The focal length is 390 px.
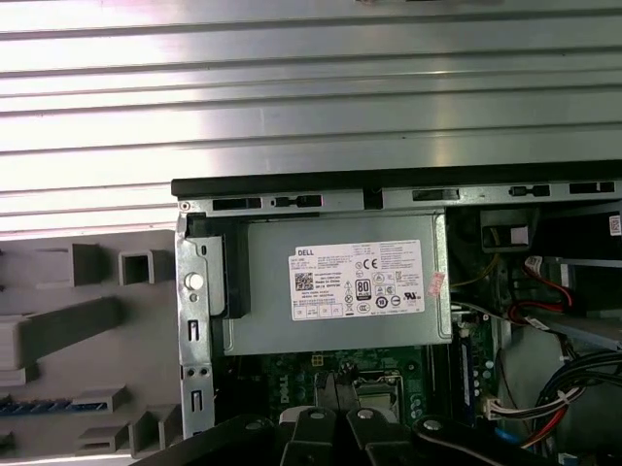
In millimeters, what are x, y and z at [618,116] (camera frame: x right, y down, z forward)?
(318, -126, 392)

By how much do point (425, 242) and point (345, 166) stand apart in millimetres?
180

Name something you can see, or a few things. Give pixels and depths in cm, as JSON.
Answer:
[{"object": "fixture plate", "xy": [57, 369], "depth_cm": 36.6}, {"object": "thin bluish strip", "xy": [39, 404], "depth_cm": 35.3}, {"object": "power supply", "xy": [335, 282], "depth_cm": 22.4}]

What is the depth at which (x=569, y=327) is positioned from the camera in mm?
275

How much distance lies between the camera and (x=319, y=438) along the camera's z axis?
0.315 ft

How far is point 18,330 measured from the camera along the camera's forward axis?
233 millimetres

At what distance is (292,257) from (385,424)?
0.128 meters

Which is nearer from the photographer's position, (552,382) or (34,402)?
(552,382)

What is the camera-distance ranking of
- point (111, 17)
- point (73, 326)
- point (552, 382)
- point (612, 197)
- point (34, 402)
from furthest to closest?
point (111, 17), point (34, 402), point (552, 382), point (73, 326), point (612, 197)

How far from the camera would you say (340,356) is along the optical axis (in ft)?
1.189

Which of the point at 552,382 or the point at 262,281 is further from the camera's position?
the point at 552,382

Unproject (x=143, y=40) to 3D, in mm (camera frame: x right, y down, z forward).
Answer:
(-168, -200, 386)

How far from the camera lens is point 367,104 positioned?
0.389 meters

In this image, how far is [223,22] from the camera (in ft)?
1.276

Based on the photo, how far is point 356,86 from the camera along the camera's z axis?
389 mm

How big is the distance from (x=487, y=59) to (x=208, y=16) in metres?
0.289

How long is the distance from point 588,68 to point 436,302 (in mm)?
347

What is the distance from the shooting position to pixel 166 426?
339 mm
